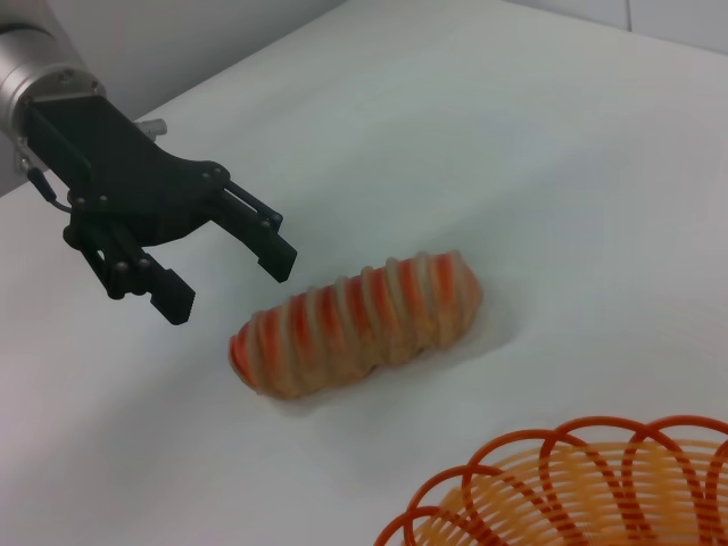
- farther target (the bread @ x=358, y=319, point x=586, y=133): Point x=586, y=133
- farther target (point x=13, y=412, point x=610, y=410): Point x=13, y=412
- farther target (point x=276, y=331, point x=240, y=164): Point x=240, y=164
